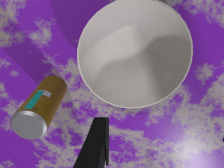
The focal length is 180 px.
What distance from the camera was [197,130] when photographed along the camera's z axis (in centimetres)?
43.1

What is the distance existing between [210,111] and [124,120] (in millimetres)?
191

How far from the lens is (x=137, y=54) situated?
349 mm

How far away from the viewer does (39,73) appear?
1.227ft

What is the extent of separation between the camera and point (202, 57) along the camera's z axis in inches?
13.96

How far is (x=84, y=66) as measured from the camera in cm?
31.9

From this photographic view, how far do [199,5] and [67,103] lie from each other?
31.8cm

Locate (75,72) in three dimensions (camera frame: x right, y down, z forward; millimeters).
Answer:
(-74, -23, 372)

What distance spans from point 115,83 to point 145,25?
0.120 metres

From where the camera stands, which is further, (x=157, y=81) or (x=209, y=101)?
(x=209, y=101)

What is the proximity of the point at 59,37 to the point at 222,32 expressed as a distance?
0.300 meters

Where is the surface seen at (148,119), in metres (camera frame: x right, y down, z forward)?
(0.083, 0.082, 0.420)

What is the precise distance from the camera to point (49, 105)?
29.0 centimetres

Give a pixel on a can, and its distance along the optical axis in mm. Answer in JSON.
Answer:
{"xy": [39, 108], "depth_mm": 269}

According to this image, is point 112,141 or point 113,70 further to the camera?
point 112,141

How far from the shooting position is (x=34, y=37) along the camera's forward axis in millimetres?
342

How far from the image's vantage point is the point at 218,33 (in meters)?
0.335

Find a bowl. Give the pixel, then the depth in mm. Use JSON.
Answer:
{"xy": [134, 53], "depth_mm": 348}

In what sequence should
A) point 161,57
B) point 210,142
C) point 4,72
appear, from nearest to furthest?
point 161,57 → point 4,72 → point 210,142
